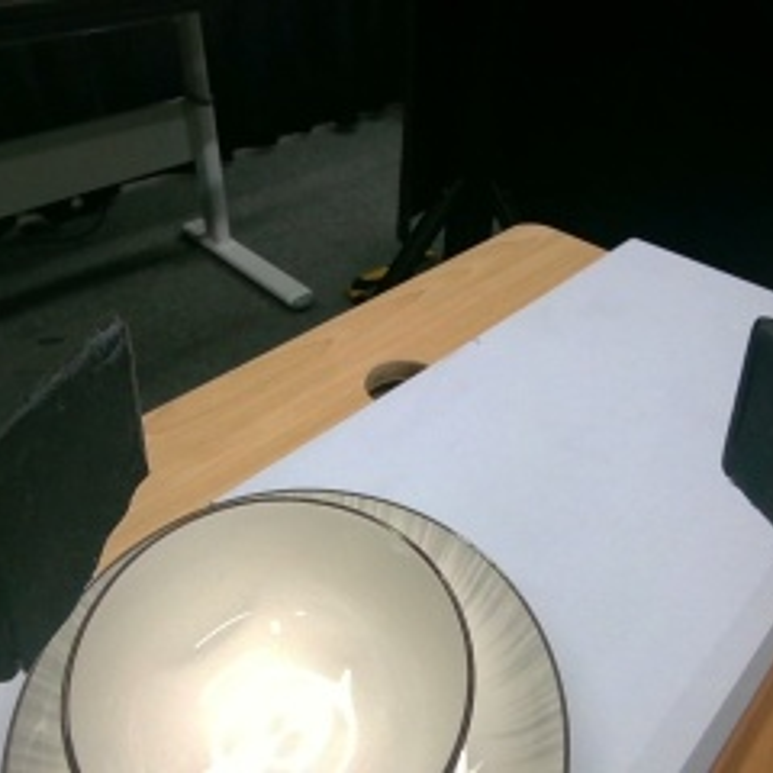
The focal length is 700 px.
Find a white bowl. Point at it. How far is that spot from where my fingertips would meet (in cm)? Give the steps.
Where the fingertips would meet: pixel (417, 356), depth ≈ 10.8 cm
White bowl: pixel (317, 697), depth ≈ 24.8 cm
Ahead = object depth - fingertip depth = 24.8 - 10.8 = 14.0 cm
Right of the fingertips ≈ -3.0 cm
Down from the fingertips ≈ 11.5 cm
Straight-line distance = √(ahead² + right² + down²) = √(14.0² + (-3.0)² + 11.5²) = 18.4 cm
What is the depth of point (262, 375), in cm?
44.8
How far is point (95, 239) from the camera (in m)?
1.986
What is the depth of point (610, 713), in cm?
26.1
